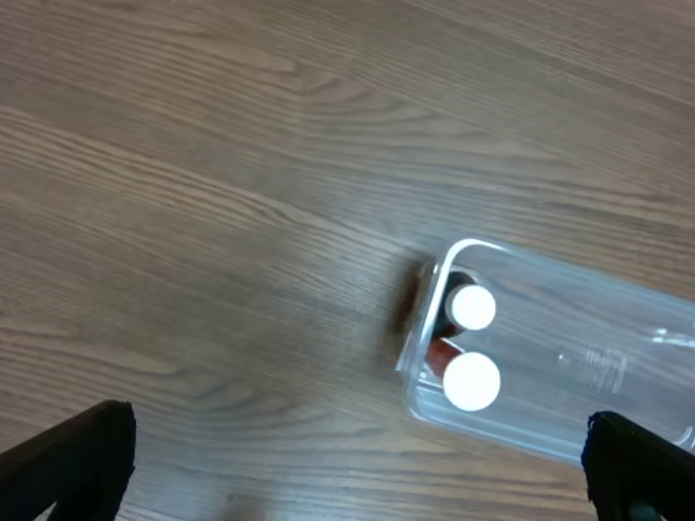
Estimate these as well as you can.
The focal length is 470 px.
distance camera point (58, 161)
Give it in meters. Close to 0.402 meters.
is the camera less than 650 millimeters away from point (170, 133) yes
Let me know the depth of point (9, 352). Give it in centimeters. Around 39.1 centimeters.
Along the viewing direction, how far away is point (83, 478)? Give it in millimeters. Point (83, 478) sits about 80 millimeters away.
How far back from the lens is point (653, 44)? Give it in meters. Maybe 0.449 meters.
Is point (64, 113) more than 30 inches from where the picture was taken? no
